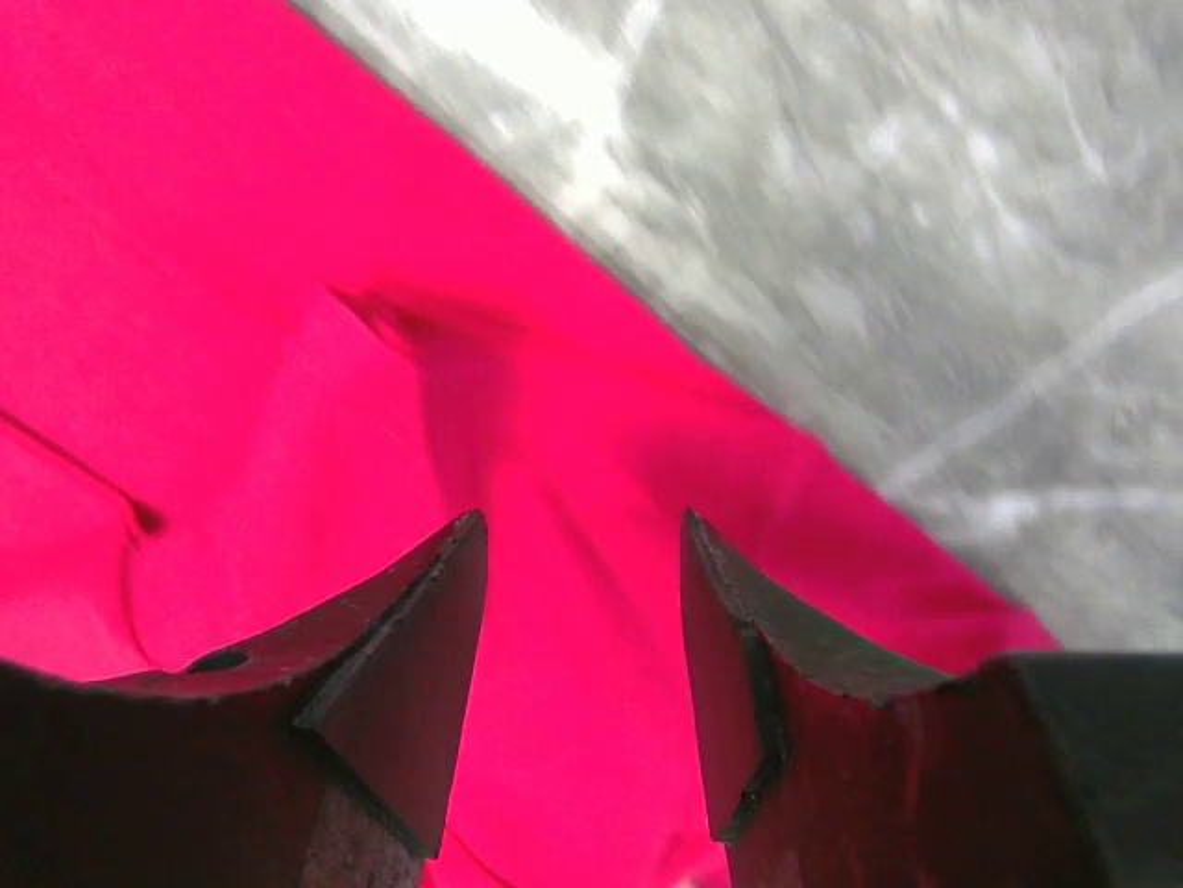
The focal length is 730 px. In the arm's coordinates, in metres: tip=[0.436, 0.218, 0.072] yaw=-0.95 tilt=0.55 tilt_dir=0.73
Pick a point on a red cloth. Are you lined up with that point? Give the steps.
Red cloth: at (224, 198)
Where the gripper would land: (599, 453)
Offset right in the image ≈ -0.091 m
Offset up in the image ≈ 0.065 m
Image right, in the arm's axes = (cos(yaw), sin(yaw)) = (cos(-0.95), sin(-0.95)) = (0.582, -0.813)
Image up, in the arm's axes = (-sin(yaw), cos(yaw)) = (0.813, 0.582)
Move = offset right * image right + offset up * image up = -0.091 * (0.582, -0.813) + 0.065 * (0.813, 0.582) = (0.000, 0.112) m
Target = tip + move = (0.436, 0.218) + (0.000, 0.112) = (0.436, 0.330) m
Length of the move = sqrt(0.000^2 + 0.112^2) = 0.112 m
Lined up (within 0.02 m)? 0.112 >= 0.02, so no
